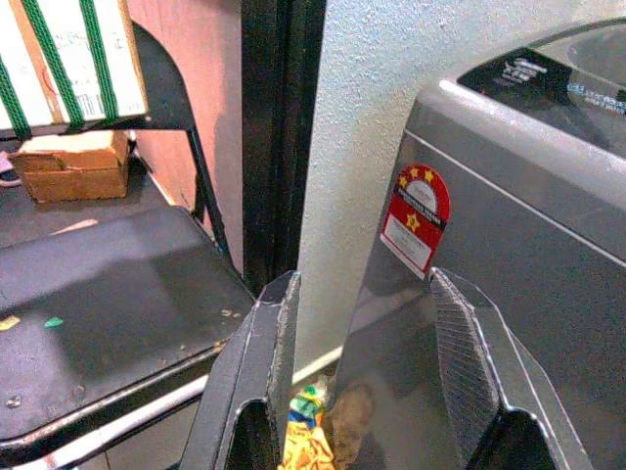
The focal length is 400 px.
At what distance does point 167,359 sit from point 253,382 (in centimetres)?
51.2

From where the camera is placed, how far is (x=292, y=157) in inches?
20.68

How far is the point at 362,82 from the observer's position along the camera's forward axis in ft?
1.711

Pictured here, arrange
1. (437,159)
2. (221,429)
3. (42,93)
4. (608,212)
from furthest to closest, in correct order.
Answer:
(42,93), (437,159), (608,212), (221,429)

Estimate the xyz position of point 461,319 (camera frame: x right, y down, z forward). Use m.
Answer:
(0.032, 0.020, 0.088)

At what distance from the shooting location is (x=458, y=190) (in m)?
0.355

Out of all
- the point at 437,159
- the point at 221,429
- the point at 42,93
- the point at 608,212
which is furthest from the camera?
the point at 42,93

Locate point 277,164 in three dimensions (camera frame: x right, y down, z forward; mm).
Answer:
(-55, -92, 549)

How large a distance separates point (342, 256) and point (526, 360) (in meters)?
0.632

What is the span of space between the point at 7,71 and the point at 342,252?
52.3 cm

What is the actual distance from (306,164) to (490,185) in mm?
269

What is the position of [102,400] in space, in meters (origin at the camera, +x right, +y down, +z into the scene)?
(-0.259, 0.204, 0.472)

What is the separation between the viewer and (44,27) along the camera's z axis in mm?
471

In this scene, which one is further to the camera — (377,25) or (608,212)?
(377,25)

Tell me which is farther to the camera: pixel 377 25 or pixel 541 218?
pixel 377 25

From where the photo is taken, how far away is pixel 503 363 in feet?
0.239

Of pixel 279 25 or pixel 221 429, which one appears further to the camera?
pixel 279 25

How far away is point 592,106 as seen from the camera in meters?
0.315

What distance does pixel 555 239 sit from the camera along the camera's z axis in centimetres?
29.6

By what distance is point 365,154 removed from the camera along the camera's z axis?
600 mm

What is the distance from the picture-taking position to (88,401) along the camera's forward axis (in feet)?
1.551

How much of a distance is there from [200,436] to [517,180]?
312 millimetres

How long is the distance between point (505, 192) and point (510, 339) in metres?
0.274
